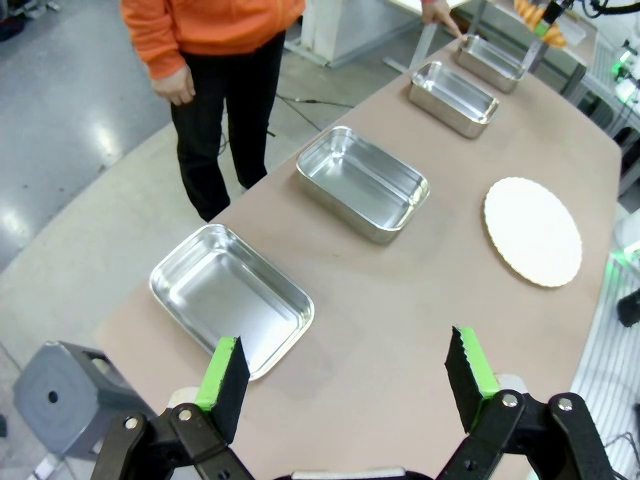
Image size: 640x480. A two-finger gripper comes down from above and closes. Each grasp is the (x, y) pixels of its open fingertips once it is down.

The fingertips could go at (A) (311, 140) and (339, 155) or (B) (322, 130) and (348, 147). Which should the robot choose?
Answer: A

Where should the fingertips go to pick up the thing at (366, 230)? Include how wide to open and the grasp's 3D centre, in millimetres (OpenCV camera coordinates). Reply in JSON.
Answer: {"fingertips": [[394, 205], [425, 225]], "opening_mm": 57, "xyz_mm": [137, -46, 538]}

